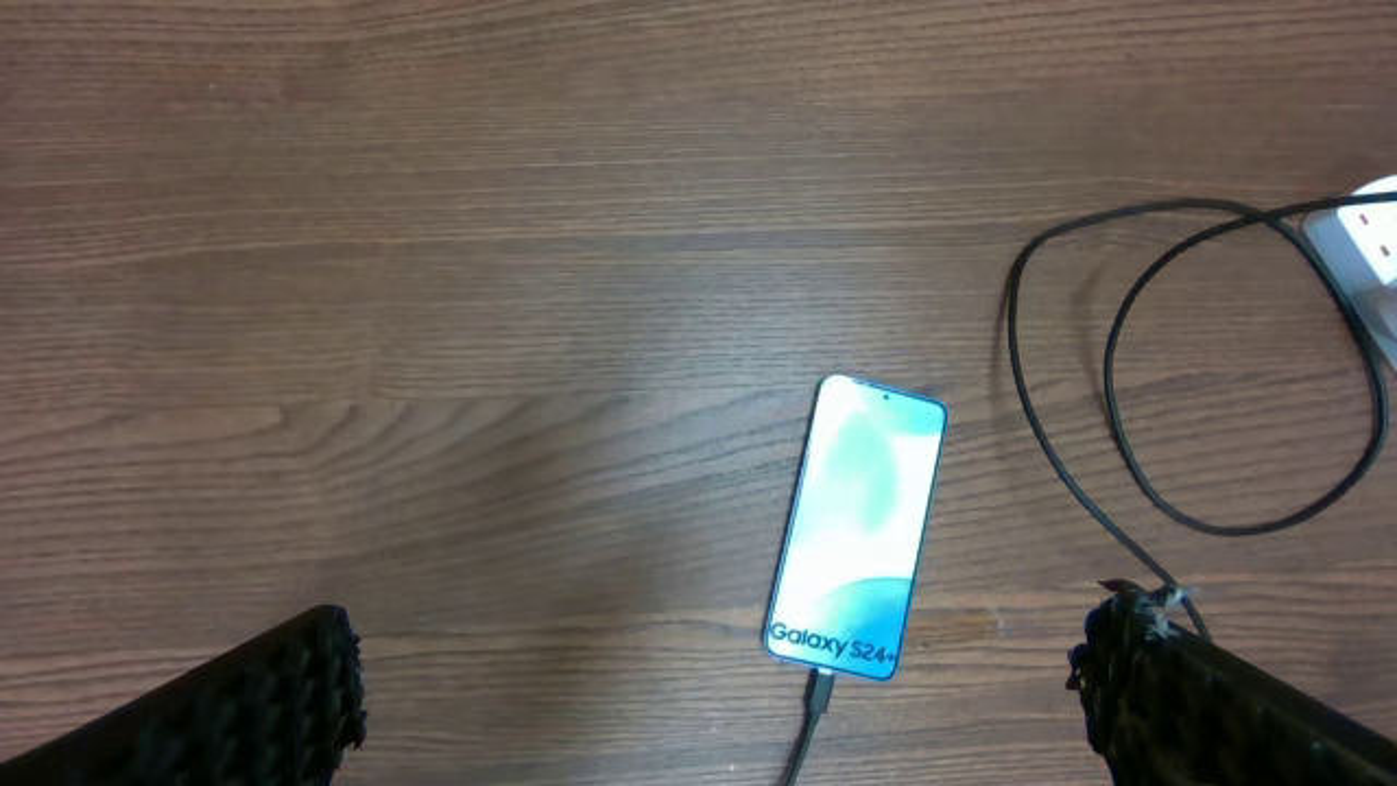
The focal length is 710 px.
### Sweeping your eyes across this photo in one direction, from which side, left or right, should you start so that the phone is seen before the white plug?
left

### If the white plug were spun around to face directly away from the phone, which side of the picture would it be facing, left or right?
right

